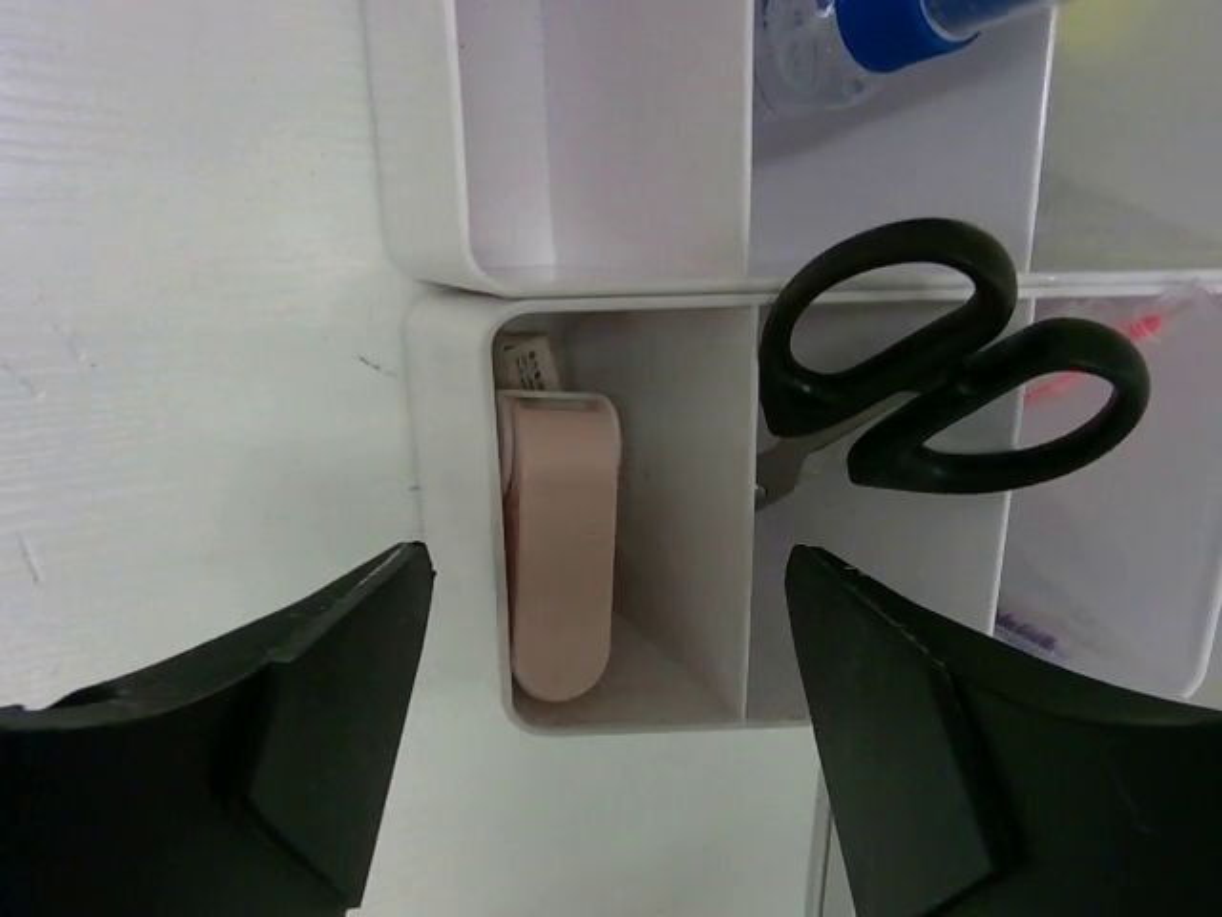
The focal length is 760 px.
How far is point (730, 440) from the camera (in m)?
0.158
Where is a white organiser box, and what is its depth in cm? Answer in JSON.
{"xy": [440, 190], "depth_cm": 14.5}
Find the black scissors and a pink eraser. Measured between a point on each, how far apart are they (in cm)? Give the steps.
Black scissors: pixel (955, 363), depth ≈ 13.5 cm
Pink eraser: pixel (560, 545), depth ≈ 16.3 cm
Difference in the image plane ≈ 8.1 cm
Depth difference = 16.3 - 13.5 = 2.8 cm
Straight-line distance = √(difference in the image plane² + depth difference²) = √(8.1² + 2.8²) = 8.6 cm
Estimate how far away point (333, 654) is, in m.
0.100
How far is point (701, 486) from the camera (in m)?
0.170
